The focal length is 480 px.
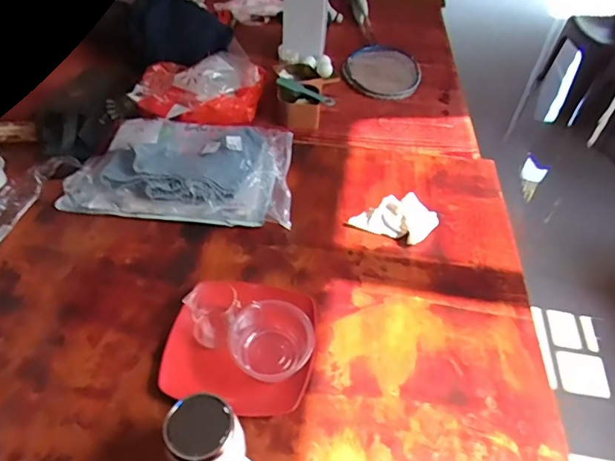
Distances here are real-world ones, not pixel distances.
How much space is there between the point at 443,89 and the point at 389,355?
76.0 centimetres

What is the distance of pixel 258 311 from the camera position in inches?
27.09

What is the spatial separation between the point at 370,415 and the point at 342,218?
0.371 meters

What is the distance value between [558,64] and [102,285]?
1807mm

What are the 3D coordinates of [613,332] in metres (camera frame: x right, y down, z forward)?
(0.801, 0.268, 1.268)

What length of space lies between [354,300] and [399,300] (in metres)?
0.073

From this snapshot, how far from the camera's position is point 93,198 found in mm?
873

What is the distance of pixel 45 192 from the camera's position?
0.906 m

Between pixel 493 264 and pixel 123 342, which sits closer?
pixel 123 342

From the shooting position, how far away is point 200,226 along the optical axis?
874mm

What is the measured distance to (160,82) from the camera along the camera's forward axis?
1.106m

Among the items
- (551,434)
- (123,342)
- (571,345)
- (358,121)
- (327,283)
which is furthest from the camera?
(571,345)

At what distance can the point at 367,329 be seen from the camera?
2.421ft

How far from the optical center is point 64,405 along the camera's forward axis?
64.7 cm

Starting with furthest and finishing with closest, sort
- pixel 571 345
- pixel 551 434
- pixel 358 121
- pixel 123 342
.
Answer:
pixel 571 345 > pixel 358 121 > pixel 123 342 > pixel 551 434

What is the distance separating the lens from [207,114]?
3.419ft

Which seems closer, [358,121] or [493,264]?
[493,264]

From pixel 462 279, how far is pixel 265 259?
33.5 centimetres

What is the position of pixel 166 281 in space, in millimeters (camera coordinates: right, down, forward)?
(-233, 84, 801)

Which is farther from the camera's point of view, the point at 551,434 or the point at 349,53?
the point at 349,53

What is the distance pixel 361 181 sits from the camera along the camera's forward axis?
0.971 metres

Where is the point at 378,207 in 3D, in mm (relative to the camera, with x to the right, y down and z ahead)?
(129, -42, 884)

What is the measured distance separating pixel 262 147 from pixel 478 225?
45.4 cm
